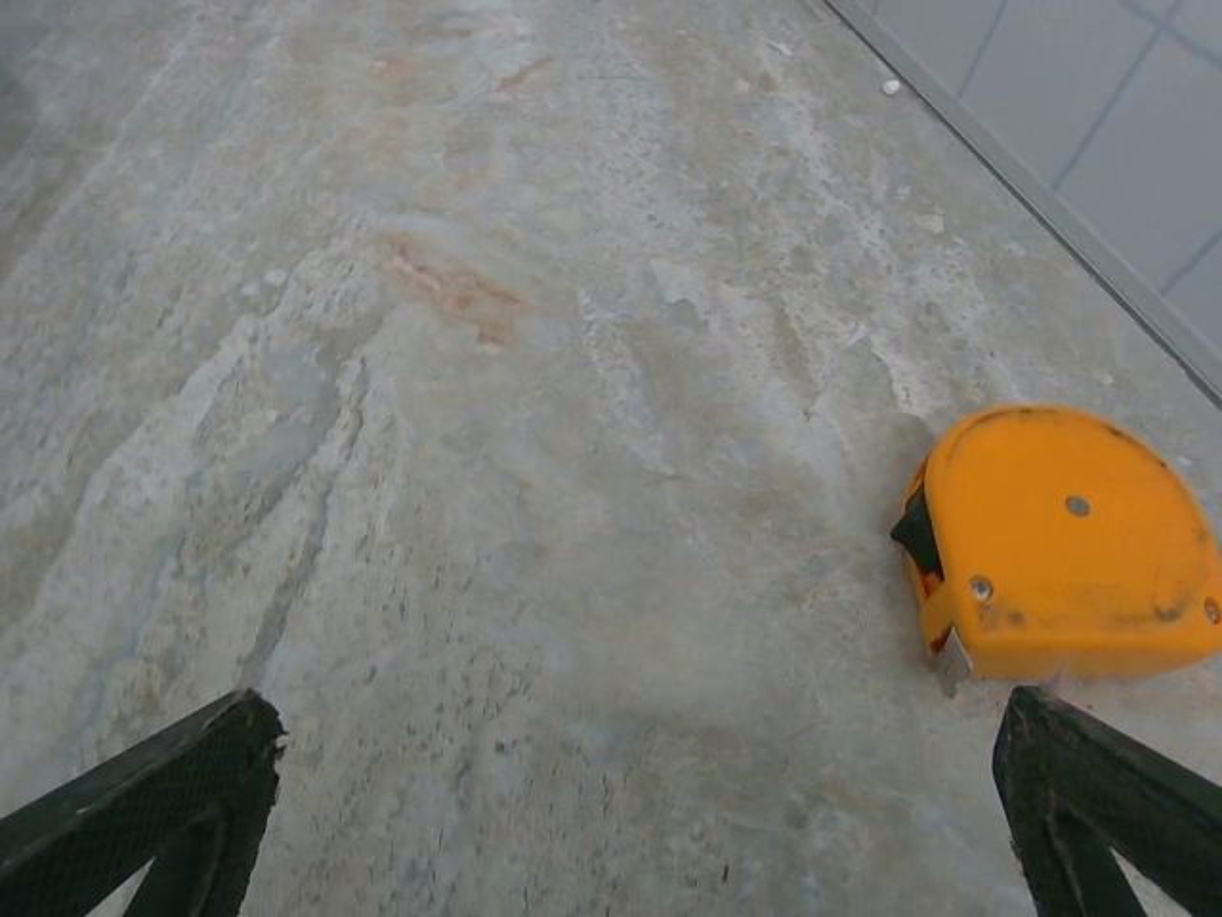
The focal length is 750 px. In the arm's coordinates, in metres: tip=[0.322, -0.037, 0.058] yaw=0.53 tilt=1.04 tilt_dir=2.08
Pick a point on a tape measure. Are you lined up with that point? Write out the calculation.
Tape measure: pixel (1060, 543)
Spot straight below the gripper: (621, 801)
Offset right in the image ≈ 0.087 m
Offset up in the image ≈ 0.045 m
Image right, in the arm's axes = (cos(yaw), sin(yaw)) = (cos(0.53), sin(0.53)) = (0.863, 0.506)
Image up, in the arm's axes = (-sin(yaw), cos(yaw)) = (-0.506, 0.863)
Move = offset right · image right + offset up · image up = 0.087 · (0.863, 0.506) + 0.045 · (-0.506, 0.863) = (0.052, 0.083) m
New position = tip + move = (0.322, -0.037) + (0.052, 0.083) = (0.374, 0.046) m
Length of the move = √(0.052² + 0.083²) = 0.098 m
Lined up (within 0.02 m)? 0.098 ≥ 0.02, so no
